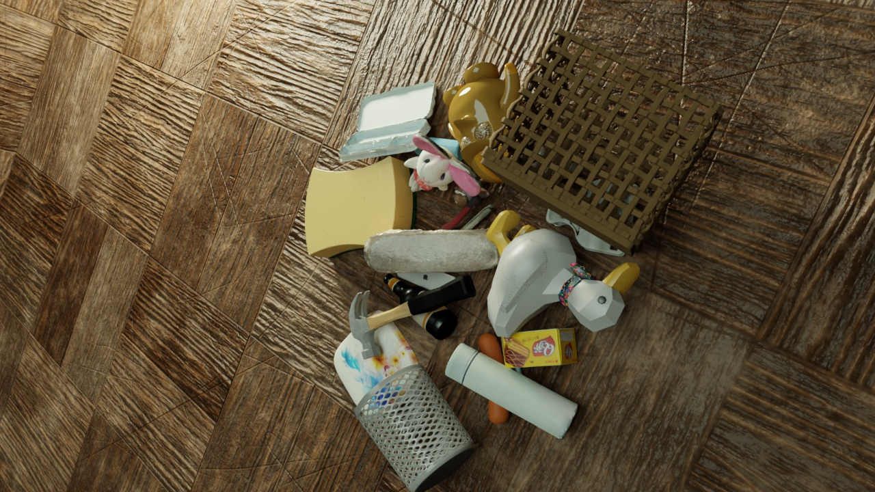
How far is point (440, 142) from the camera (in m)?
1.26
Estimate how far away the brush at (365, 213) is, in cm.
134.7
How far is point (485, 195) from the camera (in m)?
1.20
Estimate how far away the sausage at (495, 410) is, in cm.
114.8
